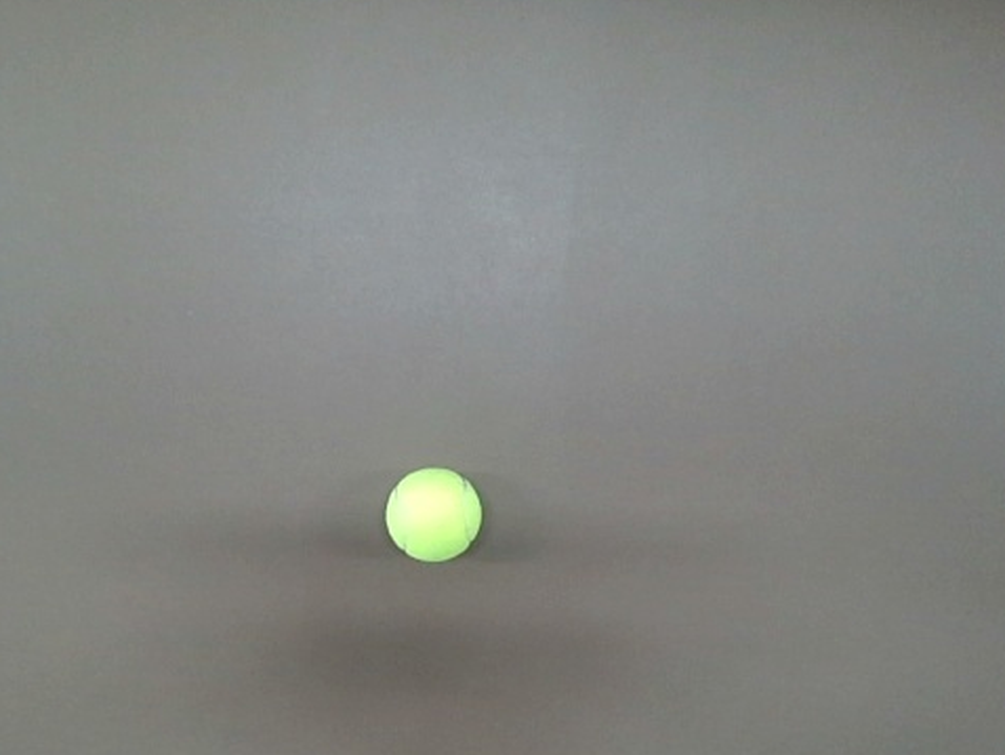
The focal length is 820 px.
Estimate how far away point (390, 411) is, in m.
0.581
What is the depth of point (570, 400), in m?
0.575
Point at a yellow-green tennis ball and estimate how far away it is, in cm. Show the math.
Location: (434, 514)
Endpoints: (385, 514), (480, 514)
Span in pixels = 480 − 385 = 95 px
Real span ≈ 6.4 cm
Depth = focal length × real span / span in pixels = 820 × 6.4 / 95 = 55.2 cm
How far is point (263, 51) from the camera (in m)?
0.539
